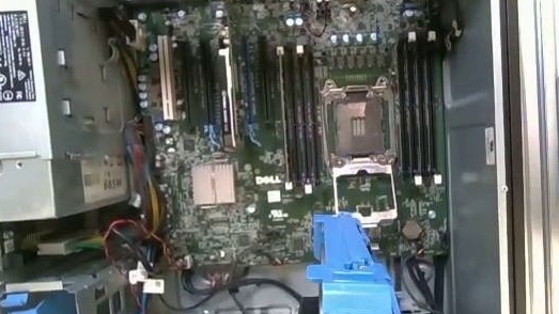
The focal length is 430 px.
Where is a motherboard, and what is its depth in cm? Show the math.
Pixel: (291, 104)
Opposite edges: (152, 128), (443, 109)
Size in the image = √((443 − 152)² + (128 − 109)²) = 292 px
Actual size ≈ 31.2 cm
Depth = focal length × actual size / size in the image = 430 × 31.2 / 292 = 45.9 cm
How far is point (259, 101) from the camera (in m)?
0.45
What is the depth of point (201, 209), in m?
0.46
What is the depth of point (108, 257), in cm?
40.9
